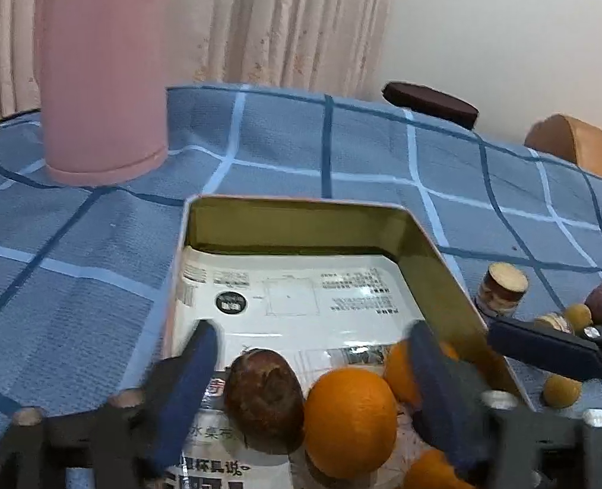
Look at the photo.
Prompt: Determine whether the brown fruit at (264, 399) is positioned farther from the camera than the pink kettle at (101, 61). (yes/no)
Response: No

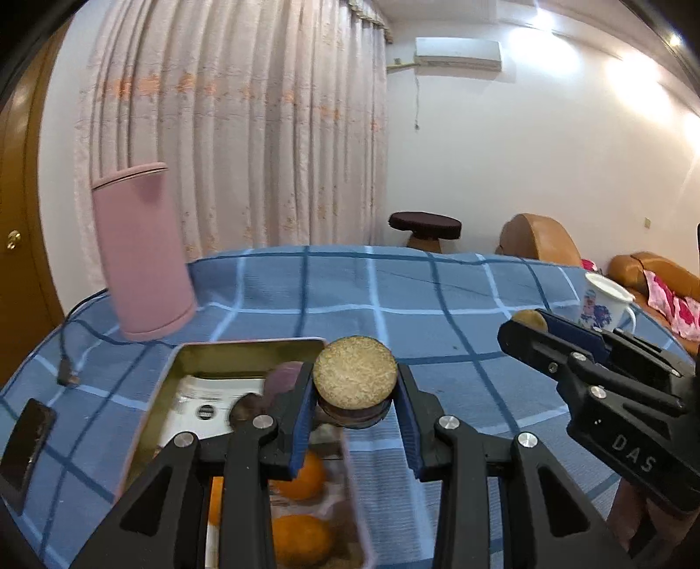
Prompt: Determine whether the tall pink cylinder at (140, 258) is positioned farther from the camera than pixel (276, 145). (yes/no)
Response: No

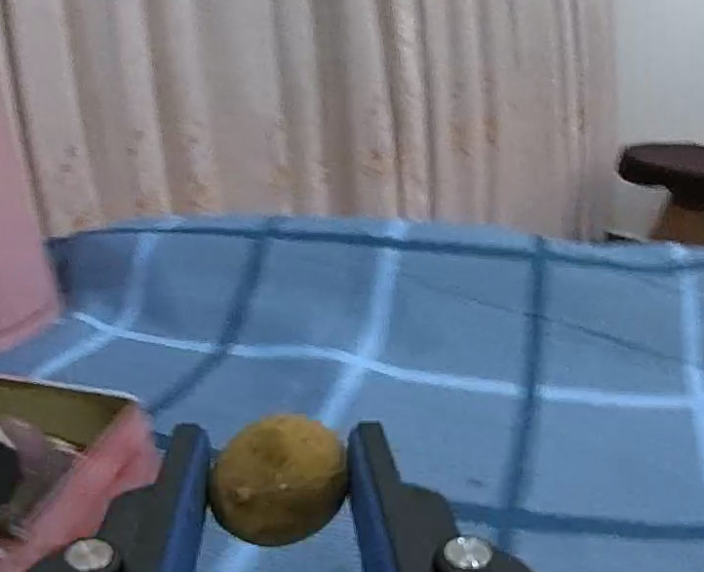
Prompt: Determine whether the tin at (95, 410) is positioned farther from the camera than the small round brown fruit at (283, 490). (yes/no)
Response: Yes

